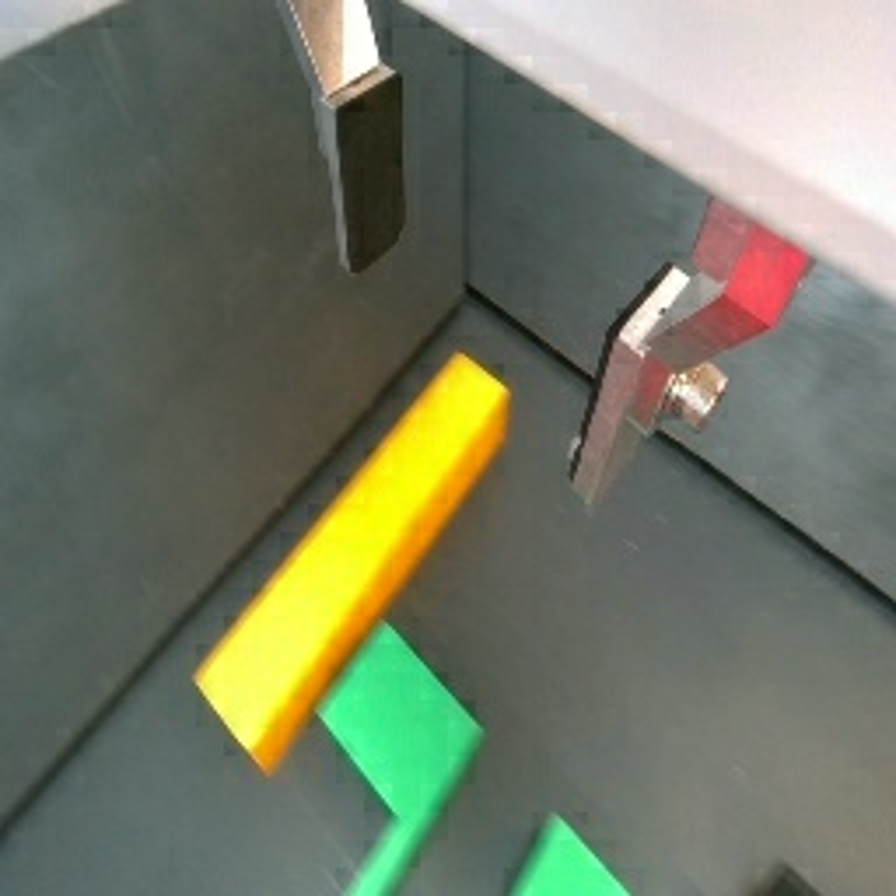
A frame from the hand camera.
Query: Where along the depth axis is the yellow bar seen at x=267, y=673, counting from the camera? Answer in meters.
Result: approx. 0.251 m
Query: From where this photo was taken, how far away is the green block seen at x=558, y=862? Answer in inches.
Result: approx. 8.8 in
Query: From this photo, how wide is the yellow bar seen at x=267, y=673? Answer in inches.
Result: approx. 1.9 in
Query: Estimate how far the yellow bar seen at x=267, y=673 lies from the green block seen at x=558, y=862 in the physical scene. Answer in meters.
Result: approx. 0.140 m
